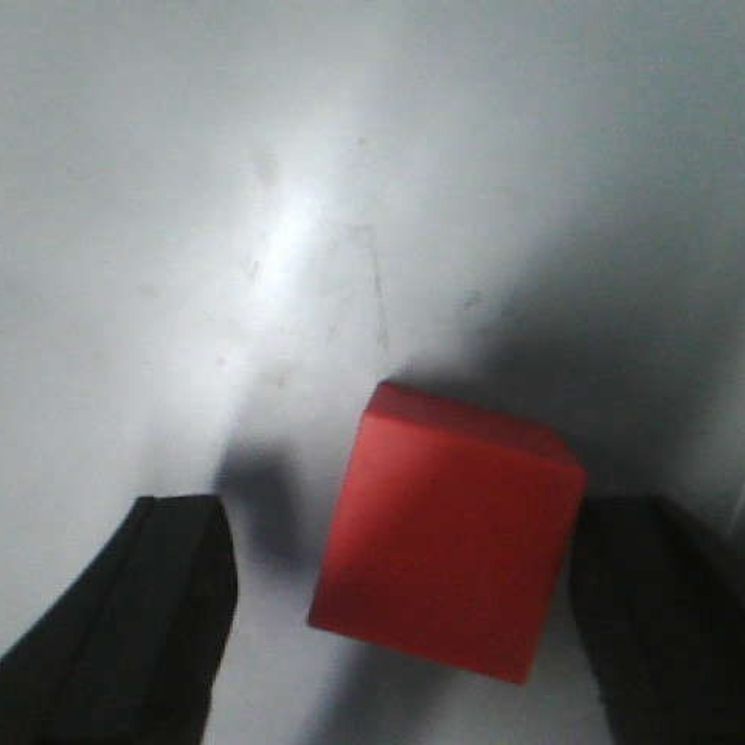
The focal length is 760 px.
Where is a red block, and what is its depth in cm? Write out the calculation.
Pixel: (453, 536)
Edges: (414, 656), (485, 411)
Apparent size = sqrt((485 - 414)**2 + (656 - 411)**2) = 255 px
Actual size ~ 4.0 cm
Depth = focal length * actual size / apparent size = 760 * 4.0 / 255 = 11.9 cm
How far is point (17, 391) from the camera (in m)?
0.149
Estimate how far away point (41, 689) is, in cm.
7.5
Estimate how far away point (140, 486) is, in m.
0.147
